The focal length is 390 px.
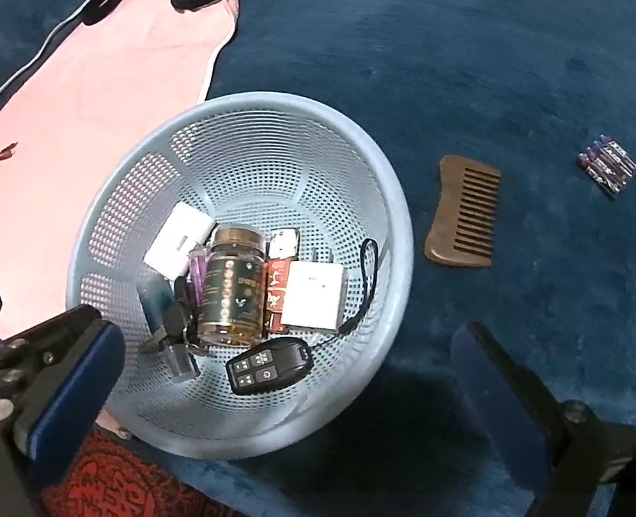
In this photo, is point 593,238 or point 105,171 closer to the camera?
point 593,238

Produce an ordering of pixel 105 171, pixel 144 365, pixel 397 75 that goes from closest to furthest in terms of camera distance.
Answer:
pixel 144 365, pixel 397 75, pixel 105 171

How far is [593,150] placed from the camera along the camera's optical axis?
26.6 cm

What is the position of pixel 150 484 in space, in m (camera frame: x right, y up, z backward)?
(-0.351, -0.508, -0.705)

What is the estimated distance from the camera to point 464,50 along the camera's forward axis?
346 mm

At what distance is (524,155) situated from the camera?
290 mm

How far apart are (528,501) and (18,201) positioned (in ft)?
2.06

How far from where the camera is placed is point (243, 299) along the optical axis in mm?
261

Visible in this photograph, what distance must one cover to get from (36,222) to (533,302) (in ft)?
1.71

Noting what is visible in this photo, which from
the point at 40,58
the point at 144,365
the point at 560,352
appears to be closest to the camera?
the point at 560,352

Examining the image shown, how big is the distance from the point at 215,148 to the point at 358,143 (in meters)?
0.14

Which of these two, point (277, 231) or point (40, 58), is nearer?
point (277, 231)

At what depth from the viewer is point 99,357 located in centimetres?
8.9

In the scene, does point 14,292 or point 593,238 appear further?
point 14,292

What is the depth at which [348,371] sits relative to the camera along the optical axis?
0.20 meters

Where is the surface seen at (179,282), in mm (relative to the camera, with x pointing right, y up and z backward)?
(-110, -20, -301)

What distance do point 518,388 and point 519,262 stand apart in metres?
0.21

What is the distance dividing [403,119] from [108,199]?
266 mm

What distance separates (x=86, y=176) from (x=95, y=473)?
2.471ft

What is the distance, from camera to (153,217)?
0.33 metres

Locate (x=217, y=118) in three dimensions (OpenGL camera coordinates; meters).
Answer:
(-0.080, 0.112, -0.291)

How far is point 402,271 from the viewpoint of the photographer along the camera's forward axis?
0.20 m

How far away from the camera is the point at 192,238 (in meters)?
0.32
